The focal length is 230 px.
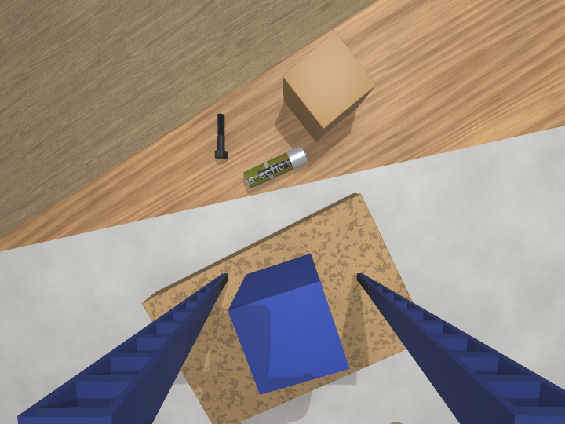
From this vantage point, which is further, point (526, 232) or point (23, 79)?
point (23, 79)

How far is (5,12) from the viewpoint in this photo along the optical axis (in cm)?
100.9

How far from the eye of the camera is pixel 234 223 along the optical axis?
0.194m

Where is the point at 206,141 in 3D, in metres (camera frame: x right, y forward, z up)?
(-0.062, 0.189, 0.058)

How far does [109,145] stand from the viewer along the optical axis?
41.52 inches

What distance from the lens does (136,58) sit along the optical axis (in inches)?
39.83

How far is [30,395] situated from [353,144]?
1.231 feet

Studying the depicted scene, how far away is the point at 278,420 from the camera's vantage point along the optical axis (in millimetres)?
212

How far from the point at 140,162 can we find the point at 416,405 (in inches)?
12.71

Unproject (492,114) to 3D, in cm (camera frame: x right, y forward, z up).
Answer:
(16.5, 18.0, 7.7)

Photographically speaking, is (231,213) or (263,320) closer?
(263,320)

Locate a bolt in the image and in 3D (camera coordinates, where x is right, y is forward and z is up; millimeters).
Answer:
(220, 138), at (-49, 181, 58)

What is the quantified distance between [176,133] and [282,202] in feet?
0.343

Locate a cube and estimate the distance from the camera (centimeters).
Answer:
[326, 86], 14.2 centimeters

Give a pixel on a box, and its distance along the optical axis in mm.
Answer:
(337,264), 172 mm

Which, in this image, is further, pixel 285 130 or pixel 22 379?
pixel 22 379

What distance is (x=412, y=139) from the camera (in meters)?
0.184

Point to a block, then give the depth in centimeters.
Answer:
(286, 326), 12.3 centimeters

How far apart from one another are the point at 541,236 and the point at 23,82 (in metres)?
1.737

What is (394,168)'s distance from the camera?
0.608ft

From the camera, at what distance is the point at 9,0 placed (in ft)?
3.292

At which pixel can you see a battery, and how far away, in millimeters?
[275, 167], 175 millimeters
